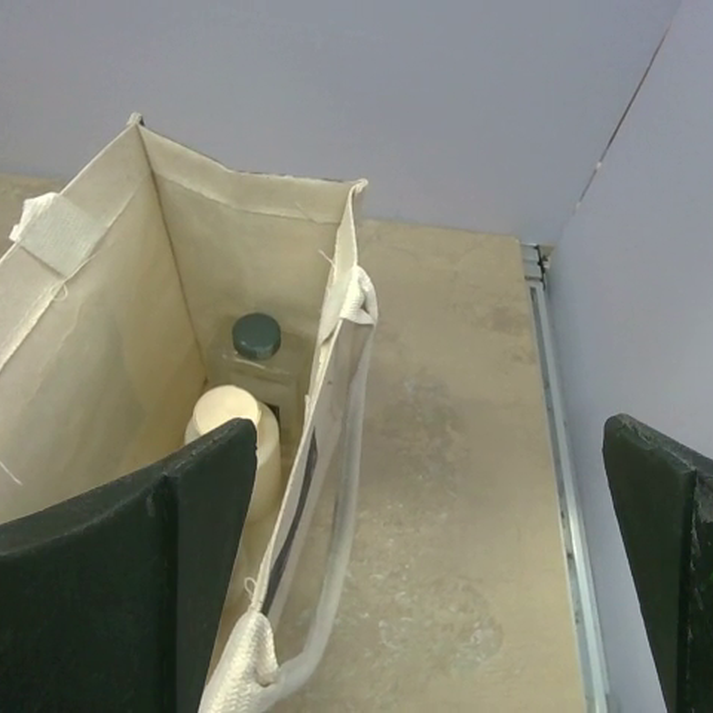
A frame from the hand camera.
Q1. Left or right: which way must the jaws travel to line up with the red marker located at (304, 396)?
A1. I don't see the red marker anywhere in the frame.

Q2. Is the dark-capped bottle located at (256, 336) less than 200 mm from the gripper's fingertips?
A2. no

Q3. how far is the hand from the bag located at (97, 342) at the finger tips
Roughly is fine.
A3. I estimate 286 mm.

